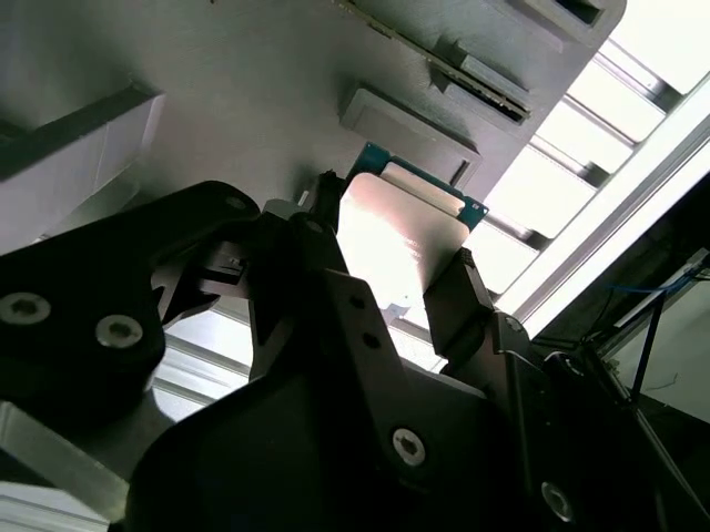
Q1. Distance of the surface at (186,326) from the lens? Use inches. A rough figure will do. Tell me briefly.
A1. About 10in.

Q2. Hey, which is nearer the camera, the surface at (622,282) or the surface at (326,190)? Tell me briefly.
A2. The surface at (326,190).

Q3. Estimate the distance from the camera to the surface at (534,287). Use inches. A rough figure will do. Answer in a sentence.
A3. Its depth is about 9in.

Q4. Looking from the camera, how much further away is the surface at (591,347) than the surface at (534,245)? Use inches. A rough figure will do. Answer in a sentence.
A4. Depth difference is 38in.

